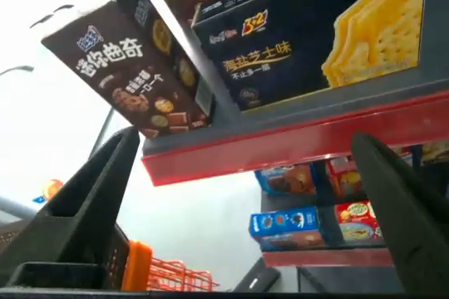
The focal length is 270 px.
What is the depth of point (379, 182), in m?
0.100
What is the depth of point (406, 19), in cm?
14.2
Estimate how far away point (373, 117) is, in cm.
17.3
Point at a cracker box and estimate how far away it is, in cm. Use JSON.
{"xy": [292, 49], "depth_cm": 16.0}
